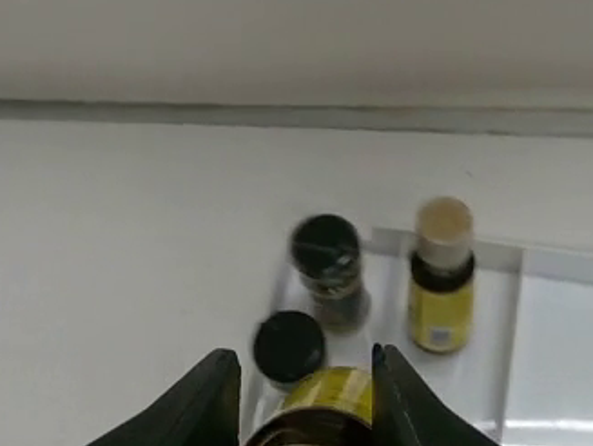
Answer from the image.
Question: What depth does the camera see the spot at pixel [258, 9] at (centimeters)? Round it. Number only.
Answer: 50

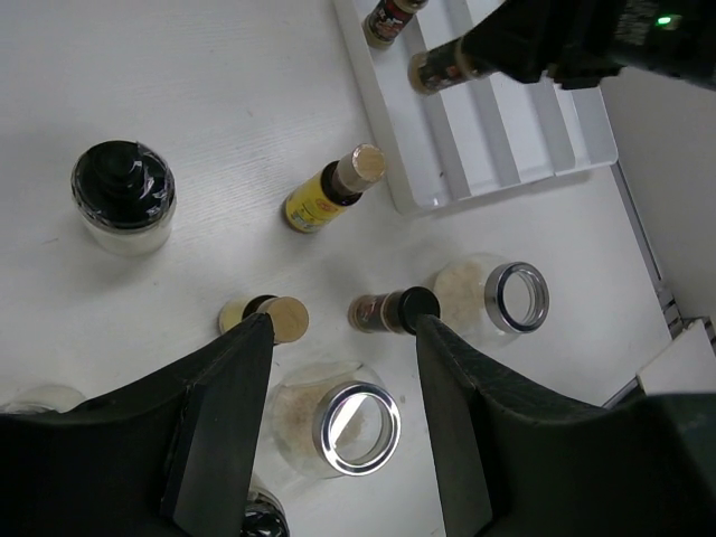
Question: What depth does the camera see the spot at pixel [445, 145] at (centimeters)? Round it. Number only.
Answer: 50

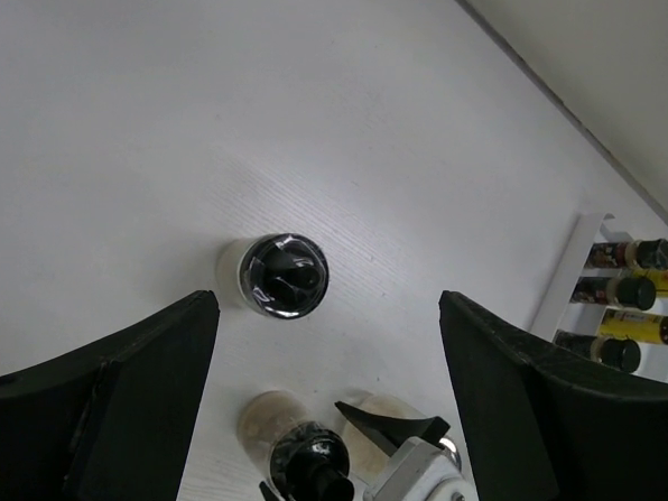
Question: What depth does the camera see the spot at pixel [540, 238] at (centimeters)? Round it. Number only.
Answer: 58

